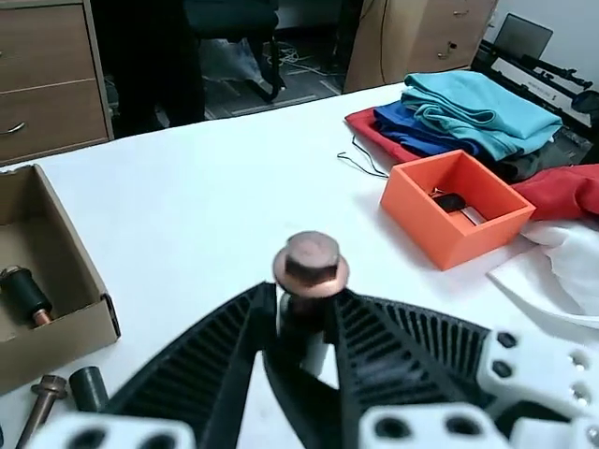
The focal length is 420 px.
Would the spot at pixel (x=2, y=291) be more than 0.2 metres from the camera in this shot? Format: JSON

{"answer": true}

the spot at pixel (x=80, y=378) vs the spot at pixel (x=409, y=273), which is further away
Format: JSON

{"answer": "spot at pixel (x=409, y=273)"}

Find the distance between the spot at pixel (x=260, y=412) and the camera. [metres] A rough figure will do. Format: JSON

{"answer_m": 0.28}

Say how much deeper the spot at pixel (x=572, y=91) sits than the spot at pixel (x=175, y=274). [metres] A rough figure will do. Format: JSON

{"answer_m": 1.95}

How far into the scene is the spot at pixel (x=317, y=174), counting from the camera (metres)? A rough figure will do. Format: JSON

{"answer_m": 0.49}

Give an estimate of the distance between the spot at pixel (x=317, y=174) and the spot at pixel (x=409, y=273). [metres] A rough figure will do. Format: JSON

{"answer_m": 0.16}

